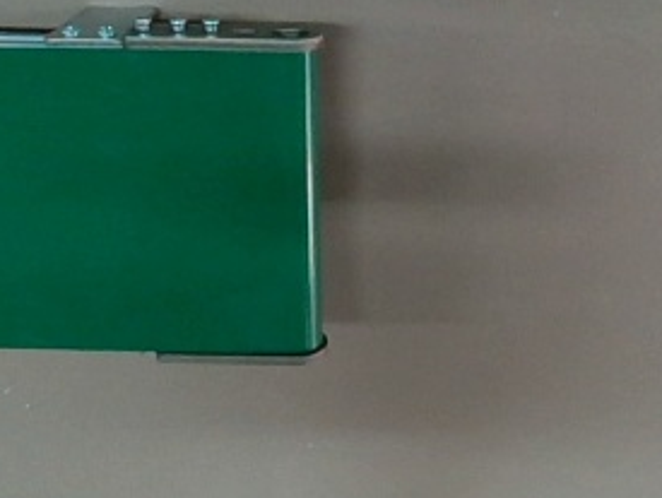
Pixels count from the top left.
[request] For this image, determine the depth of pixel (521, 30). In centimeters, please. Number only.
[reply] 44.5
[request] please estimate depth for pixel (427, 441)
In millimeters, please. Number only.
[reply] 562
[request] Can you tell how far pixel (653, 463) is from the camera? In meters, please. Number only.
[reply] 0.557
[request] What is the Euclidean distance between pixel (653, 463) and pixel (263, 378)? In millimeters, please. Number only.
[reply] 242
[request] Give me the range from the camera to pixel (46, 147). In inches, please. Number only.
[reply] 16.5
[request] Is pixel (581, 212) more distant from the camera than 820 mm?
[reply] no
